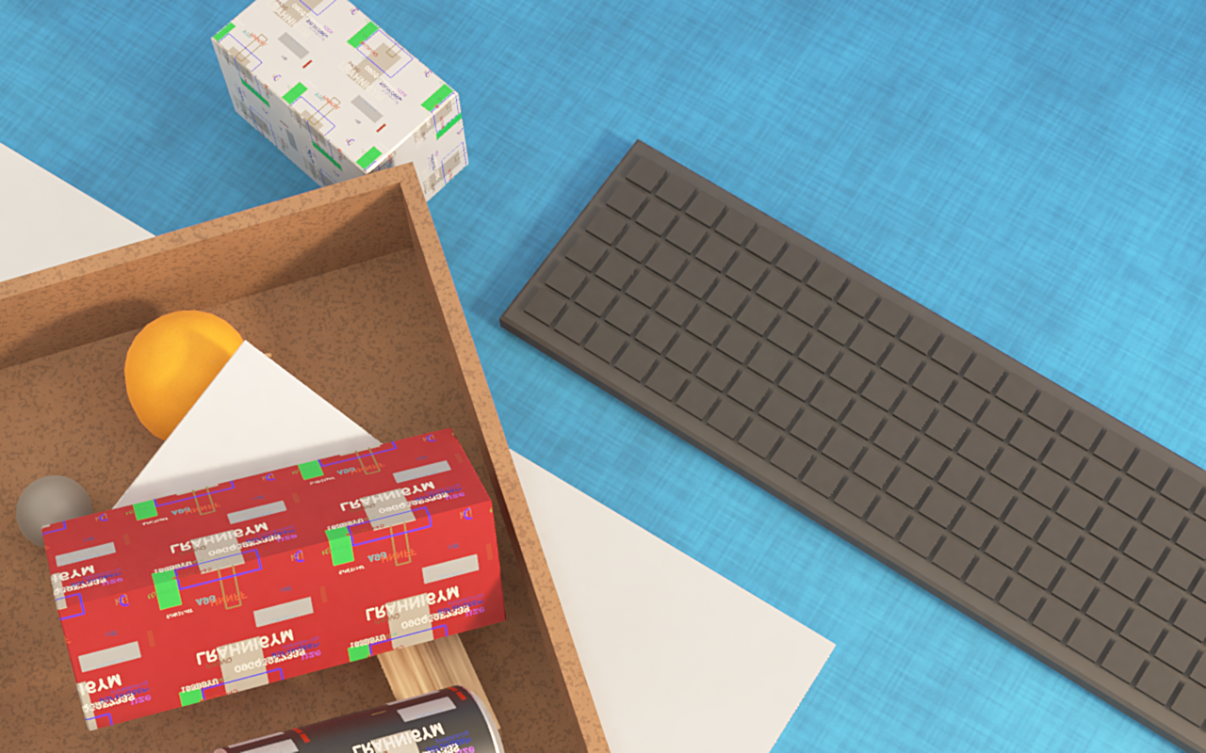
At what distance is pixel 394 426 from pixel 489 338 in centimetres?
7.1

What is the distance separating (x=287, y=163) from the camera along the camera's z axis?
46.35 inches

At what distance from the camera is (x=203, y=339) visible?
105.7 cm

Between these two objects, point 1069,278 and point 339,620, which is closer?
point 339,620

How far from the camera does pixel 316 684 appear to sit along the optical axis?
3.458 ft

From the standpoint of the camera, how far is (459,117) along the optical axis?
1.126 m

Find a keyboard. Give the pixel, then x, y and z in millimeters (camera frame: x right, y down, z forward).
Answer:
(888, 431), at (145, 28, 1090)

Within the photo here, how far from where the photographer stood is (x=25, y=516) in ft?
3.469

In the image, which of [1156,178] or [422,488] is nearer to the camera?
[422,488]

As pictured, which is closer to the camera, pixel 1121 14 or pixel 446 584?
pixel 446 584

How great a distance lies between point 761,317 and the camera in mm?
1117

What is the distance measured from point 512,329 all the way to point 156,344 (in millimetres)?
186

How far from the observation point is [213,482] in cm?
104.1

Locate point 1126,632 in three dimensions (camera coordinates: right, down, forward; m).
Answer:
(0.255, 0.125, 1.046)

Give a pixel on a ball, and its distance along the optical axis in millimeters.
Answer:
(50, 505), 1055 millimeters

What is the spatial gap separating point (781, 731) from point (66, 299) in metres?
0.417

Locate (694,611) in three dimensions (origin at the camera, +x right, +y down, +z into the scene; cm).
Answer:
(4.6, 11.7, 106.9)

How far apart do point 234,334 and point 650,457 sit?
220 millimetres

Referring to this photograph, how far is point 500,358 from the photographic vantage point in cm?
112.9
